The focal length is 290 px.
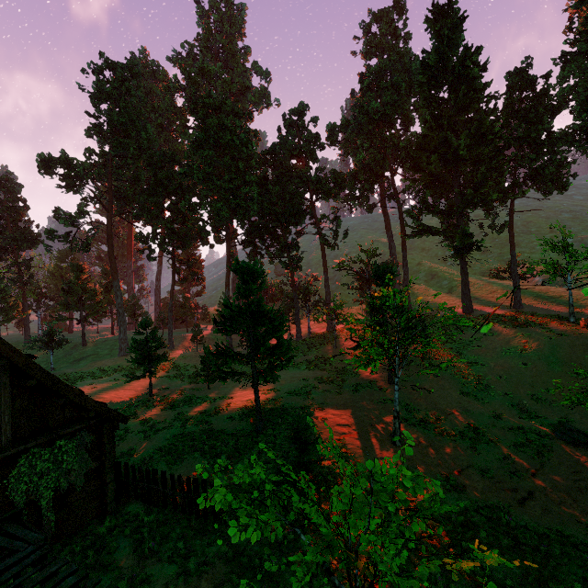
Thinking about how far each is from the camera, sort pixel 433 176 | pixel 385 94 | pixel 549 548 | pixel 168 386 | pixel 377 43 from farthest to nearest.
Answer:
1. pixel 377 43
2. pixel 385 94
3. pixel 433 176
4. pixel 168 386
5. pixel 549 548

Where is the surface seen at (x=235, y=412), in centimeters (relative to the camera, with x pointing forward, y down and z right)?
(1817, 730, -361)

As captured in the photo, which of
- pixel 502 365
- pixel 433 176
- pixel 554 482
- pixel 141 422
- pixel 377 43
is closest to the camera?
pixel 554 482

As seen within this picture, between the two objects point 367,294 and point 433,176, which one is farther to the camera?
point 433,176

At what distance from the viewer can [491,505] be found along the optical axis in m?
10.5

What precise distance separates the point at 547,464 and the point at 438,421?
4.65m

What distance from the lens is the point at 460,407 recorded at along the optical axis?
17.5m

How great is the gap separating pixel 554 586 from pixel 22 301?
58471 mm

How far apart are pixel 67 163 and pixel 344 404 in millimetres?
37659

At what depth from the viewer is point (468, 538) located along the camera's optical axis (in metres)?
8.89

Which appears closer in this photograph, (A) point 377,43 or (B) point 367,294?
(B) point 367,294

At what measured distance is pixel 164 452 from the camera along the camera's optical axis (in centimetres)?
1454

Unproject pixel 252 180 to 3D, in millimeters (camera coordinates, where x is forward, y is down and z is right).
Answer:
(33438, -12905, -4754)

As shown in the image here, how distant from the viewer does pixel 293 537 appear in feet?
29.1

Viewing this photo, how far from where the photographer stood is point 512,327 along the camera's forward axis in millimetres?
24219

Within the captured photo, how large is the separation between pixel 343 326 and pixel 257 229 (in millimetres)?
17606

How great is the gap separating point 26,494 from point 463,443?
17334 millimetres

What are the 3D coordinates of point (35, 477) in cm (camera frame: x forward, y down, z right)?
(927, 578, -816)

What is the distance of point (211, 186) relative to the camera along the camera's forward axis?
32.3 meters

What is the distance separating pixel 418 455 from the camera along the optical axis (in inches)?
526

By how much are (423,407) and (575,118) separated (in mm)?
28453

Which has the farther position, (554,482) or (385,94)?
(385,94)

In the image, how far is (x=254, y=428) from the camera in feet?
50.3
